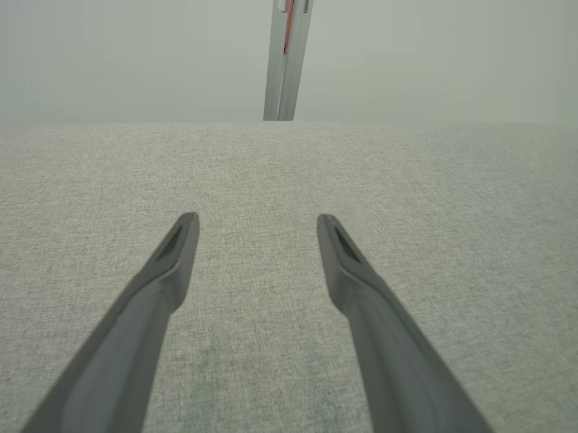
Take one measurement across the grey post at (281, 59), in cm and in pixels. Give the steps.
Real size ≈ 7.8 cm
Opposite edges: (267, 57), (303, 62)
Apparent size = sqrt((303 - 267)^2 + (62 - 57)^2) = 36 px
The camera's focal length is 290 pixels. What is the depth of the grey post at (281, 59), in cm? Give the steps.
Distance from the camera = focal length * real size / apparent size = 290 * 7.8 / 36 = 62.8 cm
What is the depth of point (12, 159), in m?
0.27
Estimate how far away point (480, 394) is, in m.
0.13
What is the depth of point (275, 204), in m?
0.23
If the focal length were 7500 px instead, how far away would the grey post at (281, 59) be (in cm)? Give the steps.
Distance from the camera = focal length * real size / apparent size = 7500 * 7.8 / 36 = 1625.0 cm
